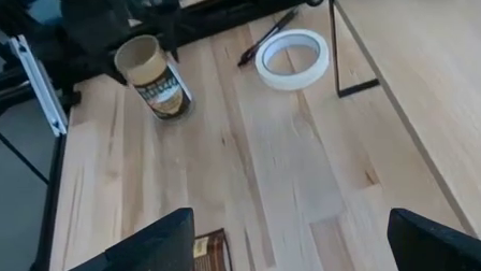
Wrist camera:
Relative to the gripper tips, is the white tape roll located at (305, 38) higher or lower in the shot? Higher.
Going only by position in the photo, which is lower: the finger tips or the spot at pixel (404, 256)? The spot at pixel (404, 256).
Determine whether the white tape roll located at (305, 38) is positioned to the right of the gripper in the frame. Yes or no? Yes.
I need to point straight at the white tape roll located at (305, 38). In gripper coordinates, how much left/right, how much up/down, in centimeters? Right by 5.2 centimeters; up by 4.8 centimeters.
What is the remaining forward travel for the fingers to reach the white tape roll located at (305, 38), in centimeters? 43.7 centimeters.
